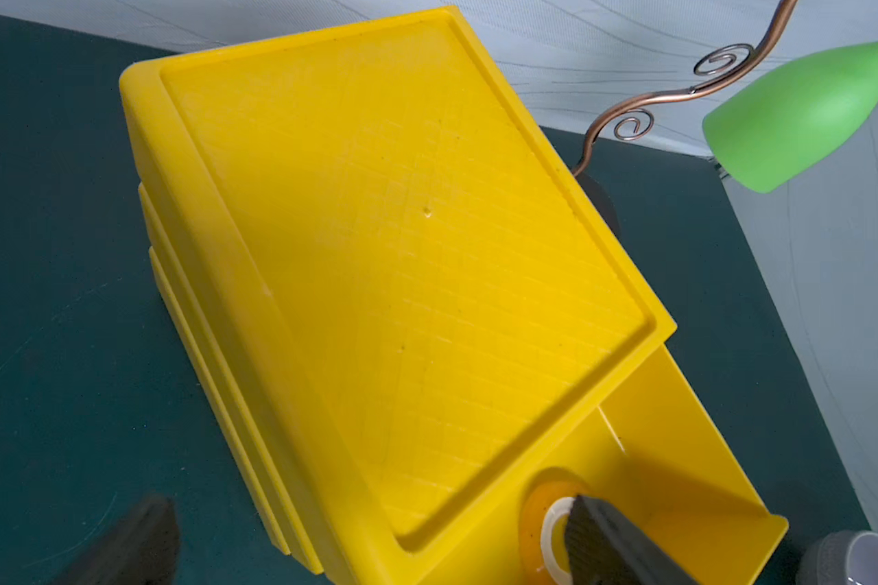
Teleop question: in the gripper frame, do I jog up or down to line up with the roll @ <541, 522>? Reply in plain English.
For pointing at the roll @ <541, 522>, the required vertical shift in the gripper frame is down.
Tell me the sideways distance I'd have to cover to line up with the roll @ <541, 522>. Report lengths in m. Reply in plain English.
0.082 meters to the right to line up with the roll @ <541, 522>.
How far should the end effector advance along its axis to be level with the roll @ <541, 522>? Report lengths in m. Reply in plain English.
Around 0.088 meters to go.
